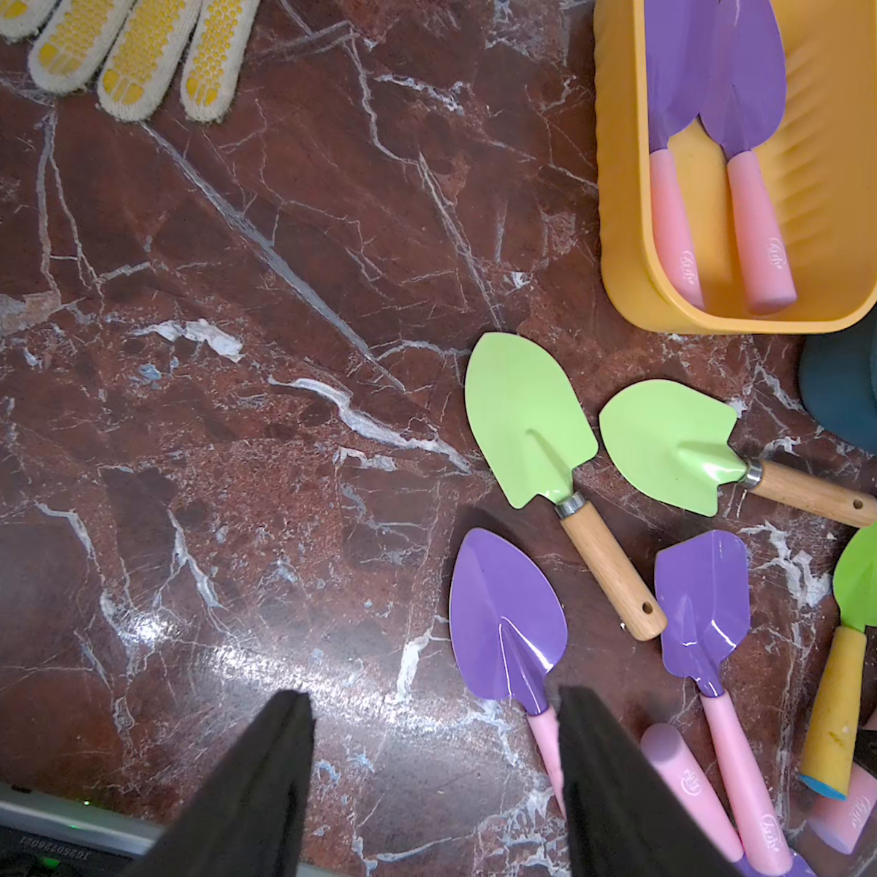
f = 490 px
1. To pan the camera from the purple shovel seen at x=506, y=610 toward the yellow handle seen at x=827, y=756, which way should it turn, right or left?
right
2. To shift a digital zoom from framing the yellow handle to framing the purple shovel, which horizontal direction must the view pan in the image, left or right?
left
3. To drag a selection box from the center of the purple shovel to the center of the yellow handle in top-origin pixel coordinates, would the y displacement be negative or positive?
positive
